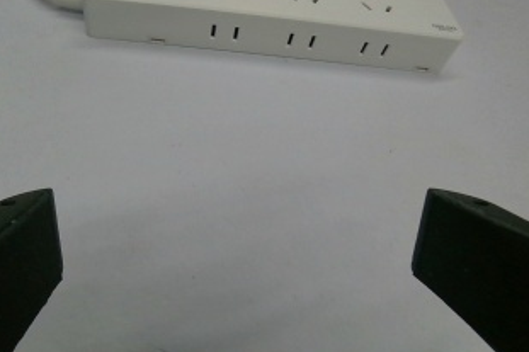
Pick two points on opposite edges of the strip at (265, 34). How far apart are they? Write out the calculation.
True size ≈ 21.1 cm
Endpoints: (87, 34), (461, 34)
Apparent size = 461 - 87 = 374 px
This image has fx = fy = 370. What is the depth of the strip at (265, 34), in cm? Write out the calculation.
Depth = focal length * true size / apparent size = 370 * 21.1 / 374 = 20.9 cm
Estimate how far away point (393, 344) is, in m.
0.134
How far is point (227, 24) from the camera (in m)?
0.200
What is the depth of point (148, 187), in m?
0.157
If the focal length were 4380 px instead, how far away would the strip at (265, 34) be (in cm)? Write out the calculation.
Depth = focal length * true size / apparent size = 4380 * 21.1 / 374 = 247.1 cm
